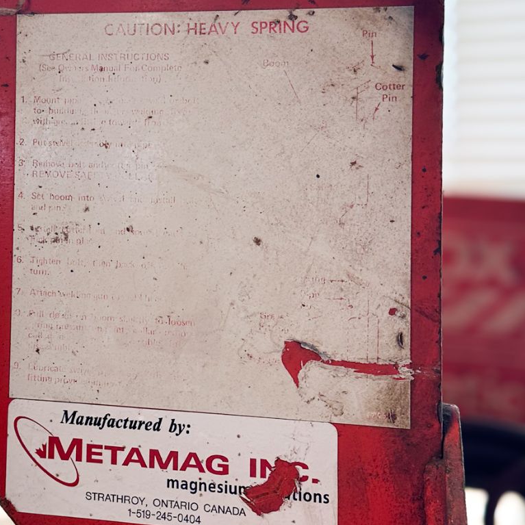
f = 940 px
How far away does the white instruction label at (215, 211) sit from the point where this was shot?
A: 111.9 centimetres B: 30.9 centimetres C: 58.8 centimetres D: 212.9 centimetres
B
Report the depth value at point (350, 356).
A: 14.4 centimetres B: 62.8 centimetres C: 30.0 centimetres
C
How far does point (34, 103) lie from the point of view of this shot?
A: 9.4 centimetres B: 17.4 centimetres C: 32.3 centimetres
C
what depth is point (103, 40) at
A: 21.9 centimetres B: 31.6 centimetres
B
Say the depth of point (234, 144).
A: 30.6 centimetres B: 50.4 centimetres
A
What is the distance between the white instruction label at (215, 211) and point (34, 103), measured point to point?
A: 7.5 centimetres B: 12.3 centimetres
A
